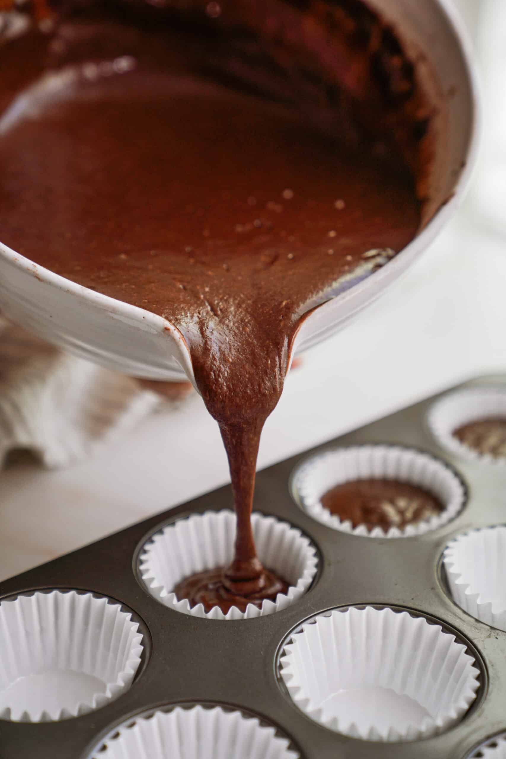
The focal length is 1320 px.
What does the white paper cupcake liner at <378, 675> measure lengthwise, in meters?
0.067 meters.

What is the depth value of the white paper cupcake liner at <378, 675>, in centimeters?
45.6 centimeters.

